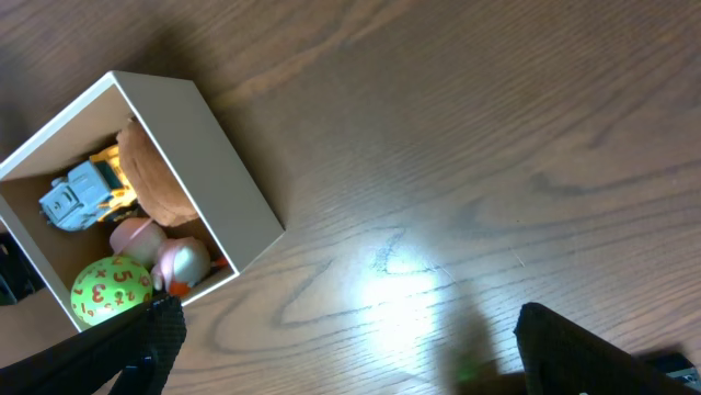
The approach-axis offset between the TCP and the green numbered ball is 18.6 cm.
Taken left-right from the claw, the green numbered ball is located 21.6 cm left.
